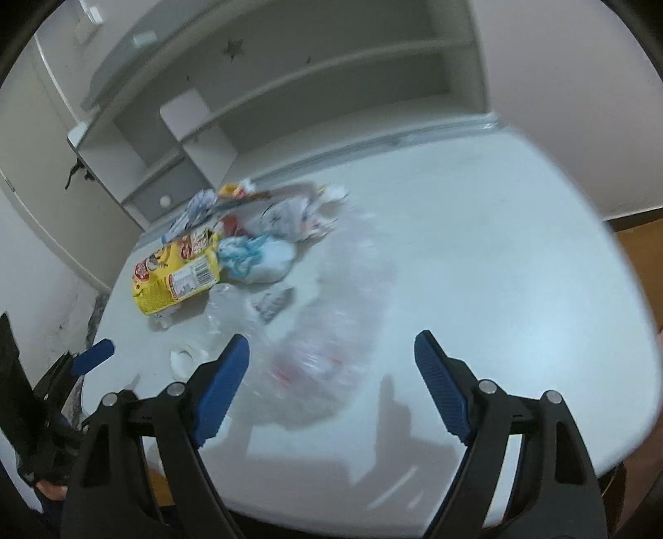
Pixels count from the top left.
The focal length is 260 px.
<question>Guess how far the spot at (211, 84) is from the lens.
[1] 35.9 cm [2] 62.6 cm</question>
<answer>1</answer>
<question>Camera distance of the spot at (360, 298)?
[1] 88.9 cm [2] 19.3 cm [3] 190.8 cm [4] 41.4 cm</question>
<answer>2</answer>
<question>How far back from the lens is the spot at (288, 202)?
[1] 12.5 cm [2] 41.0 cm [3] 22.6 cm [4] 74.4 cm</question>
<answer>3</answer>
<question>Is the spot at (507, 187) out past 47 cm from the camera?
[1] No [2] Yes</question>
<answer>1</answer>
